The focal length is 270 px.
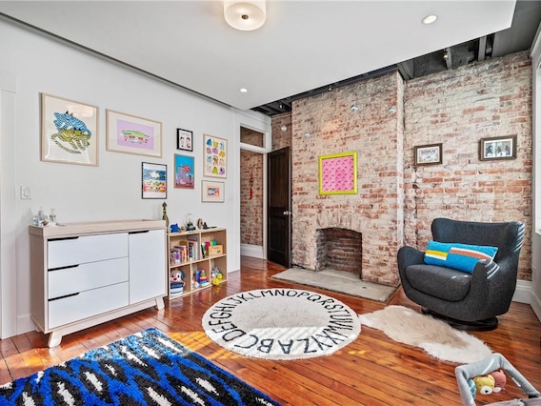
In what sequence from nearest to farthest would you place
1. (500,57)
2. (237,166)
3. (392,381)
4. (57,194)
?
1. (392,381)
2. (57,194)
3. (500,57)
4. (237,166)

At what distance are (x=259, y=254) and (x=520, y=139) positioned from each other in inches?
179

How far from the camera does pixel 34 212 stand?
2547 millimetres

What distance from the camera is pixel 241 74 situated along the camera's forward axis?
3271mm

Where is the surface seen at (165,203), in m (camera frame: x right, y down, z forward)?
(-1.37, 0.01, 3.55)

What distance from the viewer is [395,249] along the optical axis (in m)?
3.75

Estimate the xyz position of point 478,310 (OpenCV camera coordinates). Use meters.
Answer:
(1.80, 0.92, 2.32)

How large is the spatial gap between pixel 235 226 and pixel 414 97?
341 centimetres

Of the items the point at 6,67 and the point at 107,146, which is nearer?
the point at 6,67

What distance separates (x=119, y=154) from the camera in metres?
3.14

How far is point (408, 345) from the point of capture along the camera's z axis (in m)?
2.22

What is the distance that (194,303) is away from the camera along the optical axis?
3209 mm

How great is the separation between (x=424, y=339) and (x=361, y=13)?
2.75m

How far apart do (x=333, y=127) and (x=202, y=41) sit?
246 centimetres

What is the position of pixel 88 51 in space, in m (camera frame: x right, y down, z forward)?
(-1.92, -1.59, 2.88)

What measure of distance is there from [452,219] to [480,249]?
877 millimetres

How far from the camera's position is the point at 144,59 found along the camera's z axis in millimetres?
2936

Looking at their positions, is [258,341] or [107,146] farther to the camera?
[107,146]

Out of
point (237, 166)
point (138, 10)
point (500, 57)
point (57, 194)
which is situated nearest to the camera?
point (138, 10)

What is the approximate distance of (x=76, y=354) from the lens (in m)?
2.16

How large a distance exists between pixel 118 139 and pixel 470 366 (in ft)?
11.6

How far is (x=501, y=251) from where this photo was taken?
2619mm

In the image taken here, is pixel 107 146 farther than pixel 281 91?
No
